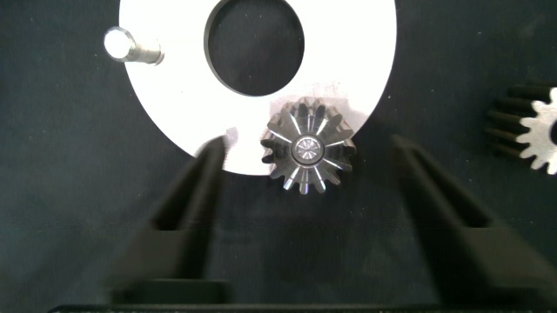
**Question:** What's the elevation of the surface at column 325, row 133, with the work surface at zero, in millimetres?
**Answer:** 38

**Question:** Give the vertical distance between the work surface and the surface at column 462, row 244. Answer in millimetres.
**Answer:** 88

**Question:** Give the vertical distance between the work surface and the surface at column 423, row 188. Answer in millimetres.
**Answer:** 65

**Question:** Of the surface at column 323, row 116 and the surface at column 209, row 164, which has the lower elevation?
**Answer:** surface at column 323, row 116

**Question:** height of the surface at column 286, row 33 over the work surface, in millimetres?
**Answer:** 0

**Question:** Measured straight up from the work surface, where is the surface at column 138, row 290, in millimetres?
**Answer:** 106

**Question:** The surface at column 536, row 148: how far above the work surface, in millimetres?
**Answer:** 23

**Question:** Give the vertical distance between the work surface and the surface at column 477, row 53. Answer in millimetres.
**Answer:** 0

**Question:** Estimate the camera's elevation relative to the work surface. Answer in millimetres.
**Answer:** 156

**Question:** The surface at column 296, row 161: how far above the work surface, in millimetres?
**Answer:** 39

